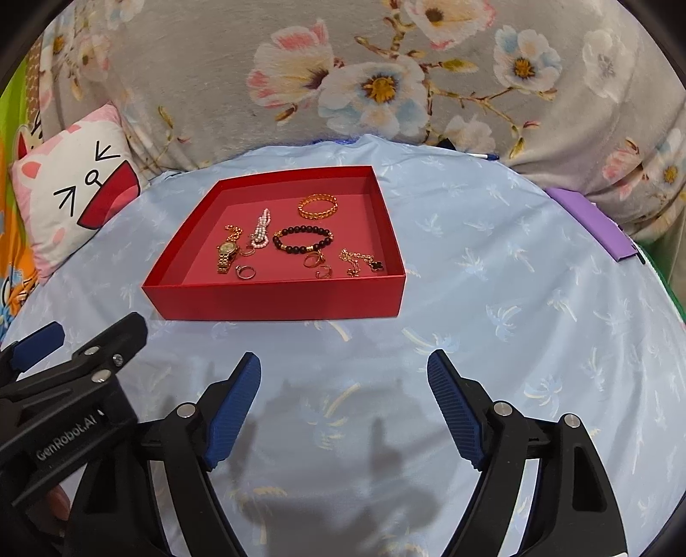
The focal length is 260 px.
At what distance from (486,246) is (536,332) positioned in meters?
0.133

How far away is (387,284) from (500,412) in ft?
0.477

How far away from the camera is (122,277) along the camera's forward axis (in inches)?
11.11

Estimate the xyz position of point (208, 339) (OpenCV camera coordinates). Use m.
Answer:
(-0.124, 0.047, 0.217)

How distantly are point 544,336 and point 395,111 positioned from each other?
1.582ft

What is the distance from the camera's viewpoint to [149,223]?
376 mm

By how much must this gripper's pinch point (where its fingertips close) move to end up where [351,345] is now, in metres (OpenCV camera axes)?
(0.004, 0.010, 0.084)

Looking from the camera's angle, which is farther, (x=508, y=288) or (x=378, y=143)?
(x=378, y=143)

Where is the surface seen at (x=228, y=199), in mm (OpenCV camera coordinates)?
(-179, -138, 366)

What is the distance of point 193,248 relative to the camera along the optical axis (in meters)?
0.293

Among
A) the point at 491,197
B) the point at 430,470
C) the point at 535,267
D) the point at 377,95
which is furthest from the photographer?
the point at 377,95

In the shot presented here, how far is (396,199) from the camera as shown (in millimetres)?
374

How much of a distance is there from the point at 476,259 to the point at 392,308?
0.136 metres

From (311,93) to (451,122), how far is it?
11.54 inches

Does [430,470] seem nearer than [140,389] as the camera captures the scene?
Yes

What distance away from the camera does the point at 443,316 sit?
0.230 m

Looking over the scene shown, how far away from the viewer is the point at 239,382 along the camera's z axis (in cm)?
8.8

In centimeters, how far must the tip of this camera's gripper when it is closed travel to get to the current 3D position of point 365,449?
7.5

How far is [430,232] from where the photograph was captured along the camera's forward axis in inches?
12.73

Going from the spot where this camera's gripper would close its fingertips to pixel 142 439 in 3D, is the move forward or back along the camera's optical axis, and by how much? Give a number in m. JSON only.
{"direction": "back", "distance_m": 0.072}

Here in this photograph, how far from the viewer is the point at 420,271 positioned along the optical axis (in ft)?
0.896

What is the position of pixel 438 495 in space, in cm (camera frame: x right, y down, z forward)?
(6.1, 13.3, 12.5)

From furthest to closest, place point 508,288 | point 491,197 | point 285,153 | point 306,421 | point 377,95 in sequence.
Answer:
point 285,153 > point 377,95 > point 491,197 > point 508,288 > point 306,421

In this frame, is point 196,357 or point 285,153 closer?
point 196,357

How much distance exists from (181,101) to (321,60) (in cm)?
31.2

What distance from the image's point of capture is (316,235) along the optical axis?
0.321 metres

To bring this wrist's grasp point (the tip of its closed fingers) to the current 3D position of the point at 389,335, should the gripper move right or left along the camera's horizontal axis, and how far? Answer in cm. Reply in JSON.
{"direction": "right", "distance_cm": 3.6}
